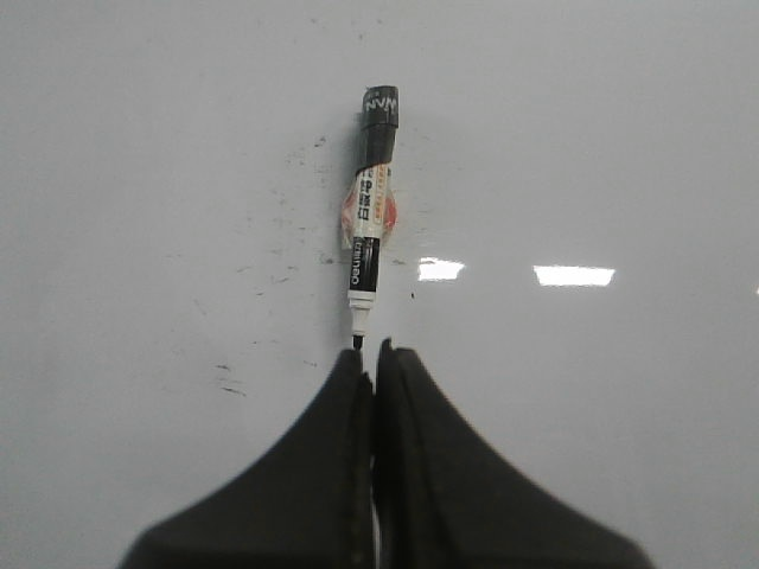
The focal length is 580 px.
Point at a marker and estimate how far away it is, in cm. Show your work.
Position in the image: (381, 100)
Endpoints: (353, 215), (385, 218)
Span in the image = √((385 - 353)² + (218 - 215)²) = 32 px
Real span ≈ 1.7 cm
Depth = focal length · real span / span in the image = 580 · 1.7 / 32 = 30.8 cm
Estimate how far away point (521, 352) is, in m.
0.33
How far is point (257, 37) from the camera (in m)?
0.34
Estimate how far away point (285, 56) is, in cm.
33.9
